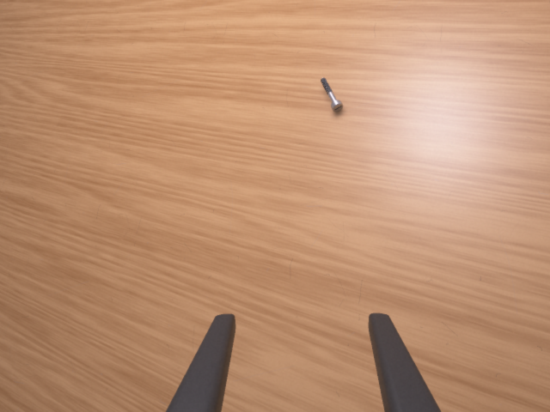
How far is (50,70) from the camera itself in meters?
0.469

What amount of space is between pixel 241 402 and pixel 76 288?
16.0cm

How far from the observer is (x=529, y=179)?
24.2 centimetres

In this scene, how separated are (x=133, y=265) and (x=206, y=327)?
0.079m

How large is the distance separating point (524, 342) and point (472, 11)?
0.667 feet

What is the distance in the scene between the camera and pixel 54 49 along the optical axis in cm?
48.0

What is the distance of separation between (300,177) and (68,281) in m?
0.194

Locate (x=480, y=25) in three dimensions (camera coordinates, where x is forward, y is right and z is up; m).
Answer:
(0.287, 0.128, 0.113)

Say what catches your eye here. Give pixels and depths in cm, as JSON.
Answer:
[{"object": "bolt", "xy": [335, 103], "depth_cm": 30.2}]

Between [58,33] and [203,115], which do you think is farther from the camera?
[58,33]

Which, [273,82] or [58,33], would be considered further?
[58,33]

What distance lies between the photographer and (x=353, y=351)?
248mm

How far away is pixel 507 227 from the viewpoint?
0.238m

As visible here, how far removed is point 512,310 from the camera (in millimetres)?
223

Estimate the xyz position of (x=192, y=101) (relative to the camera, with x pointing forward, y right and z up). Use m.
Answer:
(0.369, -0.064, 0.082)

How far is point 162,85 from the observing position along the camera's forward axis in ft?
1.283

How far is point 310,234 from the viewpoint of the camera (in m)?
0.284
